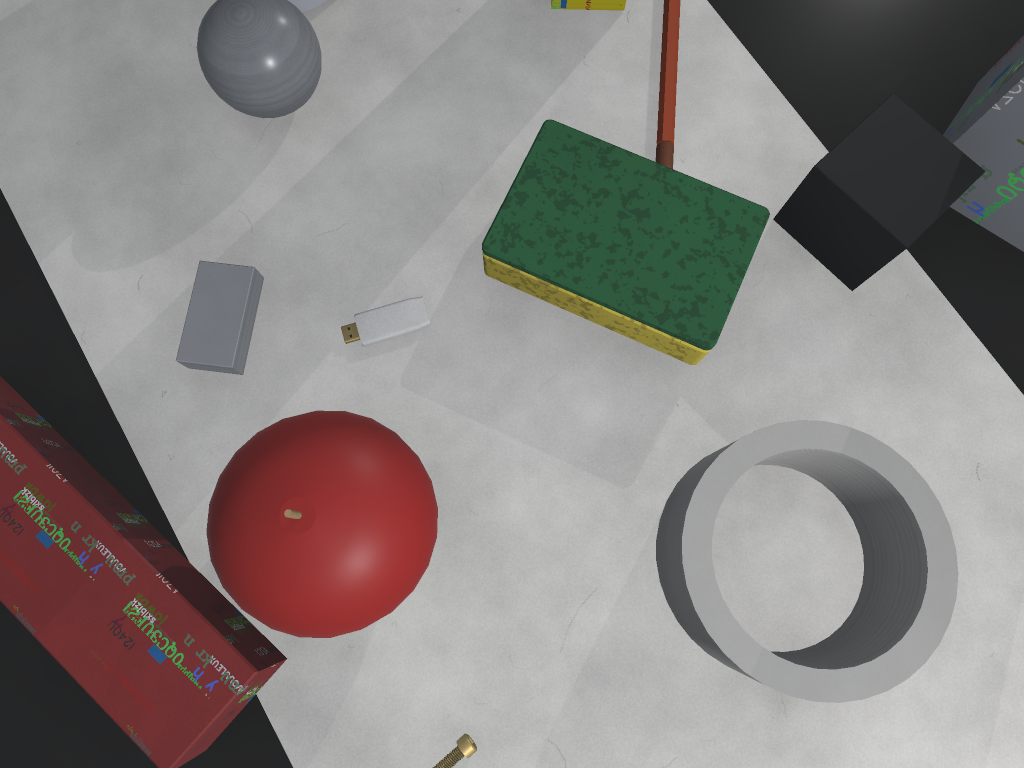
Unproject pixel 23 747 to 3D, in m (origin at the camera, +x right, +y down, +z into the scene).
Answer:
(-0.193, 0.144, 0.290)

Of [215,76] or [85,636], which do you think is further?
[215,76]

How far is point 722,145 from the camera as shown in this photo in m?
0.349

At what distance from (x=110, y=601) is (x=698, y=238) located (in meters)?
0.267

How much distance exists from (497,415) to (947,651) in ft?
0.679

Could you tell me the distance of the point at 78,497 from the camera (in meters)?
0.275

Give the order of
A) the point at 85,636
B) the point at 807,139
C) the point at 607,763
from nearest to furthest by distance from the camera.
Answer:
the point at 85,636 < the point at 607,763 < the point at 807,139

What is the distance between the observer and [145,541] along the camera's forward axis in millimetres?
286

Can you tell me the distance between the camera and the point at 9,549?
0.271 metres

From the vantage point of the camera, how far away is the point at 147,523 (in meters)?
0.305

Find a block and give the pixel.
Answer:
(220, 318)

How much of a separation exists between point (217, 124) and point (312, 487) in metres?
0.210

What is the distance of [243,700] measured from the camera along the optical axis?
0.913 ft

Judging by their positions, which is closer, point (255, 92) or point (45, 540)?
point (45, 540)

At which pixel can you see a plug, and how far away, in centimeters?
(387, 322), 32.3 centimeters

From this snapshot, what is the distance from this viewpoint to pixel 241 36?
11.96 inches

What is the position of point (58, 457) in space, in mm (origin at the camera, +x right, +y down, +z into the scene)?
(-180, 29, 291)

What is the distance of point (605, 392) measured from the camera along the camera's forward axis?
321mm

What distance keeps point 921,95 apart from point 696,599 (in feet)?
0.901
